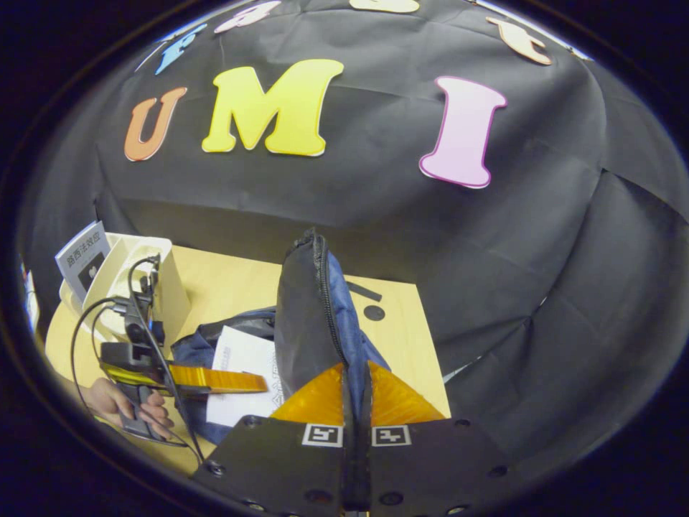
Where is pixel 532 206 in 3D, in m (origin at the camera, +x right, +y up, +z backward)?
(0.482, 0.170, -0.458)

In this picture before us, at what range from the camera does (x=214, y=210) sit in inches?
24.51

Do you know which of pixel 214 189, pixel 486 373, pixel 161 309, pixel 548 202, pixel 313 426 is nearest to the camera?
pixel 313 426

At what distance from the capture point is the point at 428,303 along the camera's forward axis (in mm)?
728

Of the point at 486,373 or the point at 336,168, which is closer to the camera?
the point at 336,168

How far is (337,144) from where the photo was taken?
492mm

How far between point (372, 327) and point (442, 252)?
303mm

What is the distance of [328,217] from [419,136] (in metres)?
0.314

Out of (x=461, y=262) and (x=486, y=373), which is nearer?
(x=461, y=262)

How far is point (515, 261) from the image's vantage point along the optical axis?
53.6cm

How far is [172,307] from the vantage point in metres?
0.411

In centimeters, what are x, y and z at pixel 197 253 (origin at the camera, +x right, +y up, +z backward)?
(-51.4, 3.5, -71.7)

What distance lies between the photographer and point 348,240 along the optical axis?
63.7 cm

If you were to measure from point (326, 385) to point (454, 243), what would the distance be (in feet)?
1.940

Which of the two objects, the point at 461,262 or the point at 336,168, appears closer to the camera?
the point at 336,168

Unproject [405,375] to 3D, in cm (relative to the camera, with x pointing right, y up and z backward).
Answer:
(13.1, -28.2, -44.0)

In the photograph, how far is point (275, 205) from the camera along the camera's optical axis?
0.594 meters

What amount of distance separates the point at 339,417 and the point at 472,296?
2.274 ft

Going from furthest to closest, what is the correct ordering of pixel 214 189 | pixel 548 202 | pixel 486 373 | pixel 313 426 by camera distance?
pixel 486 373 → pixel 214 189 → pixel 548 202 → pixel 313 426

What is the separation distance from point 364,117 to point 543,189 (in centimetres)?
48.7

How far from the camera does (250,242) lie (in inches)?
26.85

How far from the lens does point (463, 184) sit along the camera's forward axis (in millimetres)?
467

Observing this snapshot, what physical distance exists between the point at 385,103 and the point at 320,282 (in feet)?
1.643
